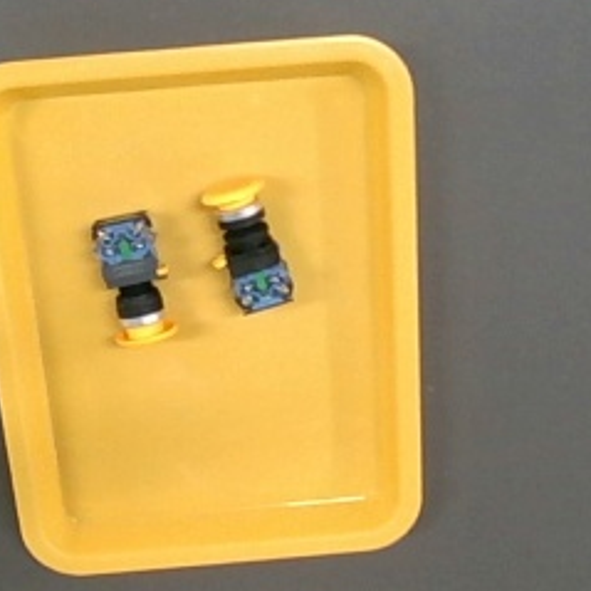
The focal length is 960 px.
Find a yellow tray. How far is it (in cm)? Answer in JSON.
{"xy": [250, 436], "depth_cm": 64.5}
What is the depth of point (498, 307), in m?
0.625
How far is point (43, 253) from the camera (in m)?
0.603
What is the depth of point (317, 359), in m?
0.631
